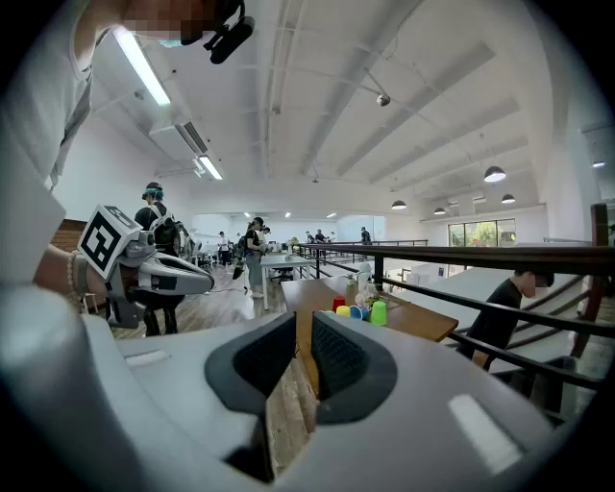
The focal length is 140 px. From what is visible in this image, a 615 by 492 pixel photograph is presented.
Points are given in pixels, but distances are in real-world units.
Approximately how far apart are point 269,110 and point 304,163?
2260mm

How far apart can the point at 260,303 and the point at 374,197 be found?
16.626 feet

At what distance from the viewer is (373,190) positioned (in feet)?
16.515

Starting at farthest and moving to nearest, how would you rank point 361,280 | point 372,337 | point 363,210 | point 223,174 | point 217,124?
point 363,210 > point 223,174 > point 217,124 > point 361,280 > point 372,337

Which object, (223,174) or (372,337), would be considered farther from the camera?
(223,174)

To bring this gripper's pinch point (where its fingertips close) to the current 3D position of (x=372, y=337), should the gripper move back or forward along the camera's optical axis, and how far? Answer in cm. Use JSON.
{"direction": "back", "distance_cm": 4.2}

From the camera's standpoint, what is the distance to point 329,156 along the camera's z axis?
3892 millimetres

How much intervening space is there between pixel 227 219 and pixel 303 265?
3701mm

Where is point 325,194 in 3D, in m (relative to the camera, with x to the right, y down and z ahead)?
(0.650, -1.598, 4.780)

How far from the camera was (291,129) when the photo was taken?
9.228 feet

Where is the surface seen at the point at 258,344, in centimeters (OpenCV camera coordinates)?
(-2.4, 5.3, 6.4)

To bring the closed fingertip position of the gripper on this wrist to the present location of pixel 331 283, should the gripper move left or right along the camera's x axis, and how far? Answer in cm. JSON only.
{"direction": "right", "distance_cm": 20.2}

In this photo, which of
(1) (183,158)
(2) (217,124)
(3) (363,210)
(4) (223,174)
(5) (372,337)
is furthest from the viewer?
(3) (363,210)

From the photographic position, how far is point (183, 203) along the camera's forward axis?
3.705 metres

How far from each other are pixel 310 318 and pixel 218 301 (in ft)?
8.870

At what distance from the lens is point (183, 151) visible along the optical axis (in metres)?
2.490

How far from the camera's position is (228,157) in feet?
11.083

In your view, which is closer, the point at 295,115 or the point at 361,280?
the point at 361,280

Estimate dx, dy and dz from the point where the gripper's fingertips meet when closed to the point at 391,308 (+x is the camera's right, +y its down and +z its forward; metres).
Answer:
(0.413, 0.267, 0.491)

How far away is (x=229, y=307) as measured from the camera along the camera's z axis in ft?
7.507

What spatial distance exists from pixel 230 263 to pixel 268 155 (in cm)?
389.2

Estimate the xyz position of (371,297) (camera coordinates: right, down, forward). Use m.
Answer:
(0.307, 0.263, 0.626)

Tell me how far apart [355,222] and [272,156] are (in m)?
3.614

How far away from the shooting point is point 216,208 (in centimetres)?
417.7

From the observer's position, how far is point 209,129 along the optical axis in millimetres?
2266

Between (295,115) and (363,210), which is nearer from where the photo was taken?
(295,115)

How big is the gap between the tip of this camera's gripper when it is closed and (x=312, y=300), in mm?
744
